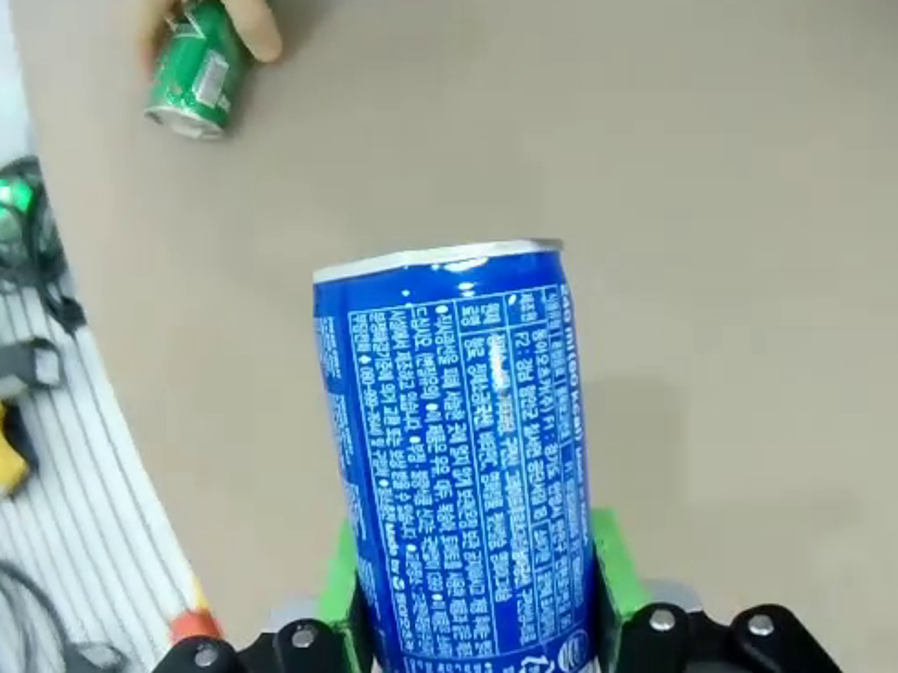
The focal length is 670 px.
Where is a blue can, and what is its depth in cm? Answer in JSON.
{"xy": [467, 472], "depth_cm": 10.4}
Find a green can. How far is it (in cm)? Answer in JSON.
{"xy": [202, 66], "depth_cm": 34.0}
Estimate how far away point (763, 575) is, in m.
0.242
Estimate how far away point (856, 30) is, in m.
0.237
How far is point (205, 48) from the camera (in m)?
0.340
